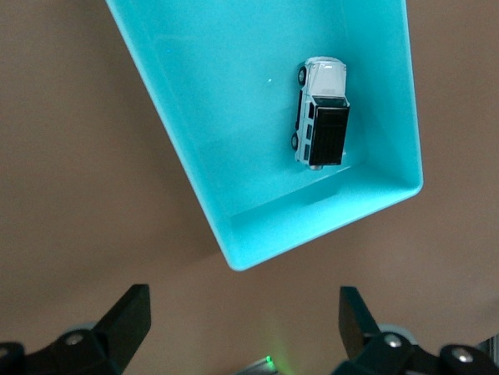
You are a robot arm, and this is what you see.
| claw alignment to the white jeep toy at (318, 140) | Right: 7.0 cm / up: 7.5 cm |
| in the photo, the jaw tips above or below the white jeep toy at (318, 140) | Below |
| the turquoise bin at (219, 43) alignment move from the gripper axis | Left: 4.1 cm / up: 18.2 cm |
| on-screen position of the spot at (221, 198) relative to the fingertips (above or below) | Above |
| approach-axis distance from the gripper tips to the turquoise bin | 21.3 cm |
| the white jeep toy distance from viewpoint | 37.2 cm |
